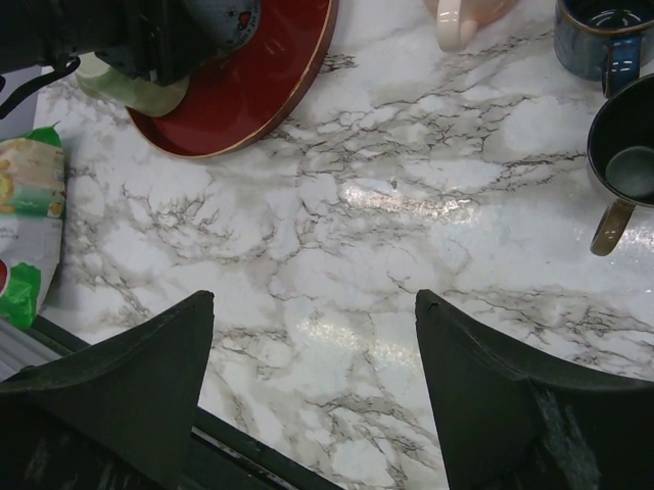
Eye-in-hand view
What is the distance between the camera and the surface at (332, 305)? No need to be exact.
15 inches

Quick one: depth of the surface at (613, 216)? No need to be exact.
8 inches

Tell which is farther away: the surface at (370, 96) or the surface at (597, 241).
the surface at (370, 96)

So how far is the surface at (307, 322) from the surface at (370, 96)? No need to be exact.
8 inches

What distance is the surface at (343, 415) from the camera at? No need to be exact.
14 inches

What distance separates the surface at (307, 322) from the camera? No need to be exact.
15 inches

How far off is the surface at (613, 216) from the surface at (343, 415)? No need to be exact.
10 inches

